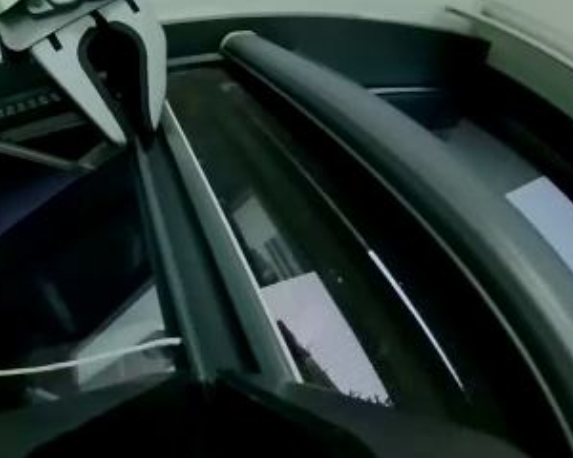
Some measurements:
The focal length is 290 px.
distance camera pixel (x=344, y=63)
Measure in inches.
19.4 inches.
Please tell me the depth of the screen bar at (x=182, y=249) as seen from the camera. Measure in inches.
5.3 inches.
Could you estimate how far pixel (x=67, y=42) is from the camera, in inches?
5.2 inches.
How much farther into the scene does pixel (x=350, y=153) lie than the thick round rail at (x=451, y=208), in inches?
1.2 inches.
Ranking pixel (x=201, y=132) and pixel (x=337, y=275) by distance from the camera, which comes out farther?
Pixel (x=201, y=132).
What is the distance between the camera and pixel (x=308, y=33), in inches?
16.7 inches.
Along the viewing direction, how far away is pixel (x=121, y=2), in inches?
5.9 inches.
